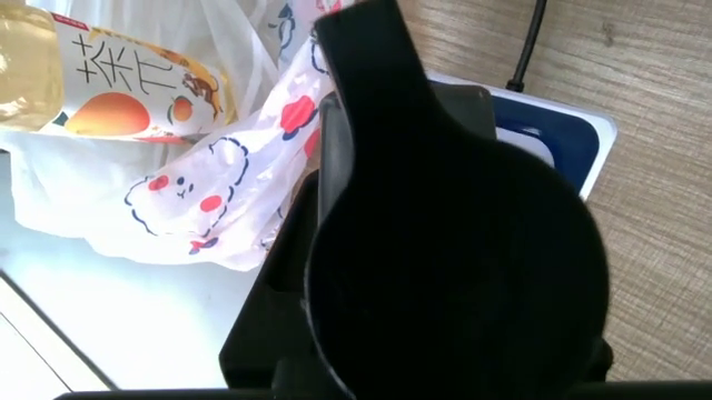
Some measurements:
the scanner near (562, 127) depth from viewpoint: 15 centimeters.
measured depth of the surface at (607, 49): 19 centimeters.
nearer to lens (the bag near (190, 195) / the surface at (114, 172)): The bag near (190, 195).
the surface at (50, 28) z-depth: 19 centimeters.
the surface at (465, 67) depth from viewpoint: 22 centimeters.
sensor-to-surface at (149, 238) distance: 26 centimeters.
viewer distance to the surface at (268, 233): 27 centimeters.
